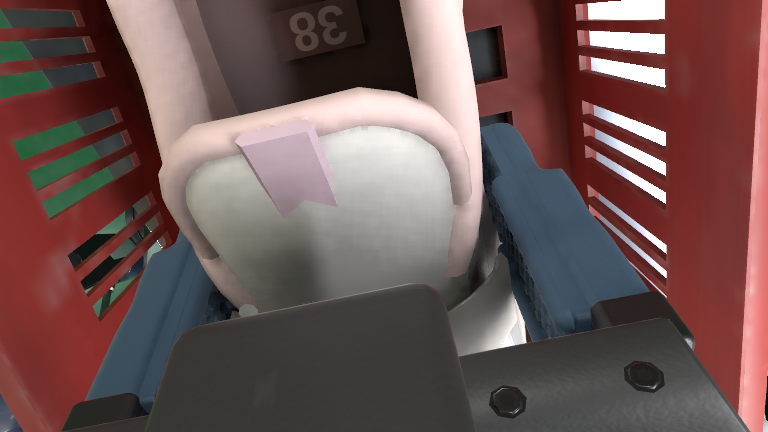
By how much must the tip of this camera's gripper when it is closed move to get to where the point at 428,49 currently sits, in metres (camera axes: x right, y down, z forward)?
(0.016, -0.025, -0.059)

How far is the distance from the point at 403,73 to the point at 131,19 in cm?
8.4

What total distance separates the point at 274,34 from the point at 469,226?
9.3 centimetres

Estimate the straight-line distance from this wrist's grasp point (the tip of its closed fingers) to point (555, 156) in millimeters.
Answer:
155

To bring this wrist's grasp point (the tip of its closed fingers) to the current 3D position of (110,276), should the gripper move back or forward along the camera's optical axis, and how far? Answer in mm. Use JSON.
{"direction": "forward", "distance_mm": 48}

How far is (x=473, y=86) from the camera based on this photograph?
0.10m

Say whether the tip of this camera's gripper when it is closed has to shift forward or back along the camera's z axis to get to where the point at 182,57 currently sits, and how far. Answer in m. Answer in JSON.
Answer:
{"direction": "back", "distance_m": 0.057}

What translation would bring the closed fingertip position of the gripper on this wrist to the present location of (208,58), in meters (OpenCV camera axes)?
(-0.044, -0.039, -0.010)

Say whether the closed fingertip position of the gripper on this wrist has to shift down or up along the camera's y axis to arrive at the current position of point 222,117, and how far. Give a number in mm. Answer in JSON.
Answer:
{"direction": "up", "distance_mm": 21}

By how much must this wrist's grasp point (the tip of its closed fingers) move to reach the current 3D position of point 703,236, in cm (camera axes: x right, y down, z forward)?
(10.9, 1.4, 0.3)

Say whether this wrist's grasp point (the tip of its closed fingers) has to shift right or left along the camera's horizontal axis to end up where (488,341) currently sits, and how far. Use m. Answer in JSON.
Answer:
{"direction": "right", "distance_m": 0.033}

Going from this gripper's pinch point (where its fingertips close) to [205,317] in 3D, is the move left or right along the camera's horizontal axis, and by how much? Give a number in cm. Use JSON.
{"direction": "left", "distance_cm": 3.5}

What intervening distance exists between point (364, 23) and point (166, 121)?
2.96 inches

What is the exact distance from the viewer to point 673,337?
6.9 cm

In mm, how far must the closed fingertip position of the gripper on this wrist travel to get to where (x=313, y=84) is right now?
37

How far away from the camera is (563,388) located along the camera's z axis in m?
0.07

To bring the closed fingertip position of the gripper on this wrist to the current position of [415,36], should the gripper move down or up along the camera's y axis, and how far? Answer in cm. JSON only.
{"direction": "up", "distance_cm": 2.8}

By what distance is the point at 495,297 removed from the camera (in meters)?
0.11

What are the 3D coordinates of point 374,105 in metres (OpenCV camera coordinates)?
(-0.001, -0.015, 0.066)

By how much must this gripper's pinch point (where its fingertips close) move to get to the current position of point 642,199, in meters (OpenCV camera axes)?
(0.109, 0.001, 0.040)
